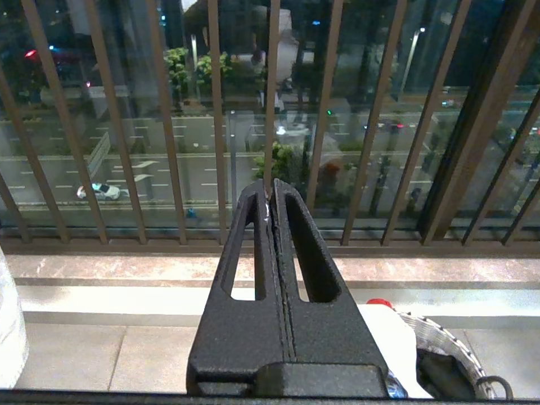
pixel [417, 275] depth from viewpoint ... 116.0 cm
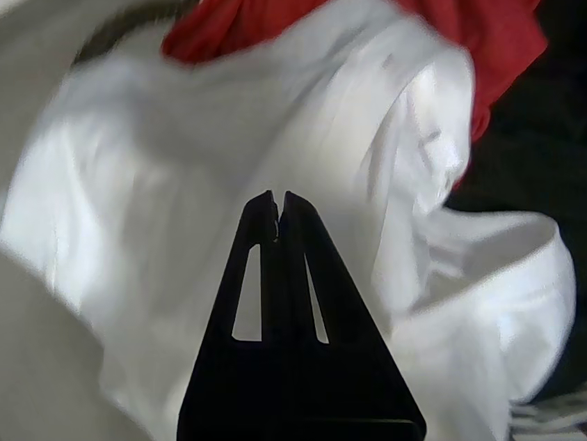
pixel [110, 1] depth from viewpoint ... 57.0 cm
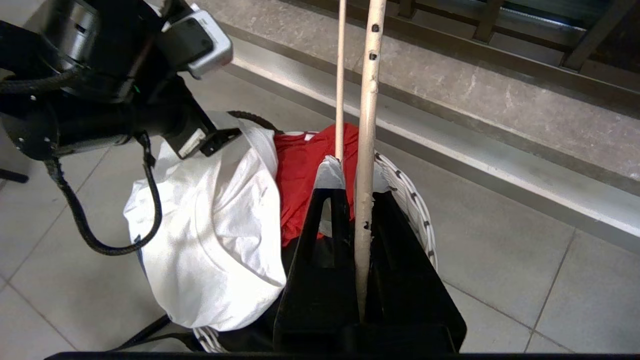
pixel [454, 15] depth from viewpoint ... 52.0 cm
